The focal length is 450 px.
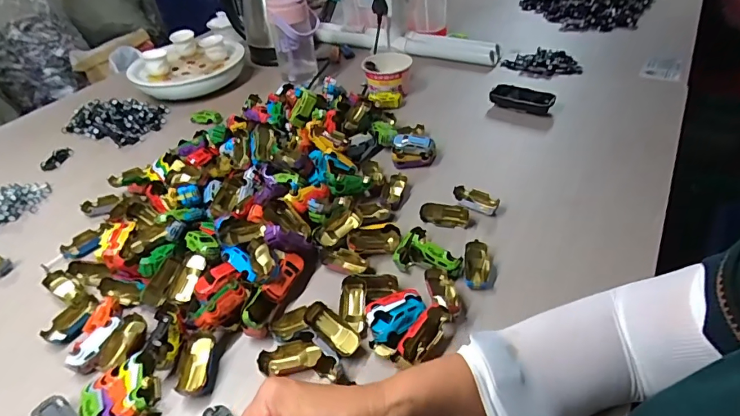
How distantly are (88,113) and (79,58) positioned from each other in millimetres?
1274

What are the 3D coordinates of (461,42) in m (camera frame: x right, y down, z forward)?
(0.188, -0.340, 0.924)

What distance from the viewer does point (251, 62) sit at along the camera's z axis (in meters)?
1.085

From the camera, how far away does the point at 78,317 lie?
529 millimetres

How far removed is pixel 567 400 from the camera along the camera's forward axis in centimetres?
35.0

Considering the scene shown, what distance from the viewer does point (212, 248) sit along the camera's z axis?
0.561 metres

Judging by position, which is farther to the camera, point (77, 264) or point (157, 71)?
point (157, 71)

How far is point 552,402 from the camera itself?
0.346 m

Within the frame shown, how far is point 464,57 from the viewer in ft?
3.032

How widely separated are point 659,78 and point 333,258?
2.133 ft

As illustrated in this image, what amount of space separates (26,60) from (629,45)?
7.387ft

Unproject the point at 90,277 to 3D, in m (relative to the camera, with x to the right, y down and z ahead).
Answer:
(-0.361, 0.090, 0.583)

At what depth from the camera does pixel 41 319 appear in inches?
21.41

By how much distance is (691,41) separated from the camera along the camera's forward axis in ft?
3.267

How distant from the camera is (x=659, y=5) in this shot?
36.11 inches

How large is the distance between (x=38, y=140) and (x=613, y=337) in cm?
105.2

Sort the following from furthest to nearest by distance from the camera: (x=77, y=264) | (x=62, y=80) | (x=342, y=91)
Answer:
(x=62, y=80) → (x=342, y=91) → (x=77, y=264)

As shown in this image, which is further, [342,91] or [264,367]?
[342,91]

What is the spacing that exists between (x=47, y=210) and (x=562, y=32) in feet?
3.275

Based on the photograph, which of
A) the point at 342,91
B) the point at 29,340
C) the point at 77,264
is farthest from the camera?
the point at 342,91

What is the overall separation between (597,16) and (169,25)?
2.104 meters

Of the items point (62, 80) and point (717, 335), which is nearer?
point (717, 335)

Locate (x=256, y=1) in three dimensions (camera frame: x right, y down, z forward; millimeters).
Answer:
(-255, -465, 1012)
